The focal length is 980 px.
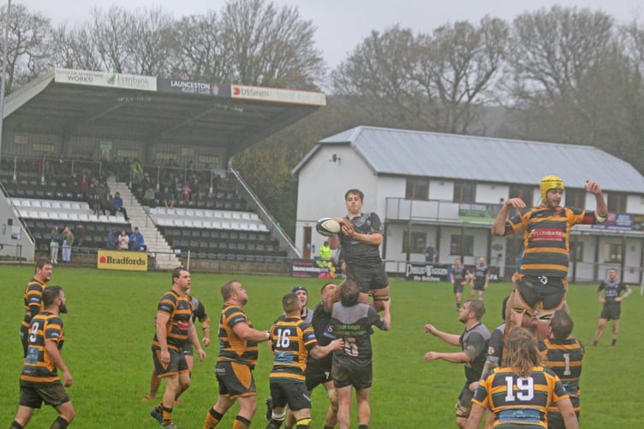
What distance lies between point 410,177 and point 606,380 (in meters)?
38.5

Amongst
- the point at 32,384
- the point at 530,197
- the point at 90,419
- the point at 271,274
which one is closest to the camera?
the point at 32,384

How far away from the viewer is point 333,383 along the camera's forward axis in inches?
452

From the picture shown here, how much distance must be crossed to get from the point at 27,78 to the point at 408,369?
4972 centimetres

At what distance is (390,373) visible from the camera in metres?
17.0

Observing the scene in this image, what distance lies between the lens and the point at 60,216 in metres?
46.7

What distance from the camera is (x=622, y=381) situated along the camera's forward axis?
17344 mm

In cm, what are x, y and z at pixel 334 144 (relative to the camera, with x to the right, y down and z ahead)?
(74, -418, 5875)

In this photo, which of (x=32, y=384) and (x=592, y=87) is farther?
(x=592, y=87)

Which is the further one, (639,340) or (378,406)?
(639,340)

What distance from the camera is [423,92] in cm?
7019

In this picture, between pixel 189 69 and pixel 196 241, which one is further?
pixel 189 69

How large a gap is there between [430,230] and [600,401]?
40567 mm

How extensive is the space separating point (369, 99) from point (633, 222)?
21.3 m

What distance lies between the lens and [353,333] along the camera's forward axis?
10766 millimetres

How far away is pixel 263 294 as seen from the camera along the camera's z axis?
31.8m

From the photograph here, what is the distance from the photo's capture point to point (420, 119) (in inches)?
2741

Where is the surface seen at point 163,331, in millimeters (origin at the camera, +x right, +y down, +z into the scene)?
(-1906, 1410, 11820)

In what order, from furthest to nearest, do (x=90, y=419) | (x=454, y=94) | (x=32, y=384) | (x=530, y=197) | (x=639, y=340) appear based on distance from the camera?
(x=454, y=94), (x=530, y=197), (x=639, y=340), (x=90, y=419), (x=32, y=384)

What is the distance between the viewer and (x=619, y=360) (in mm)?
20234

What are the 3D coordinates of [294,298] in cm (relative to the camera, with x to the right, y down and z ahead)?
(-29, 88, 1036)

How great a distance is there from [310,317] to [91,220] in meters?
36.6

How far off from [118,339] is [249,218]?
3280 cm
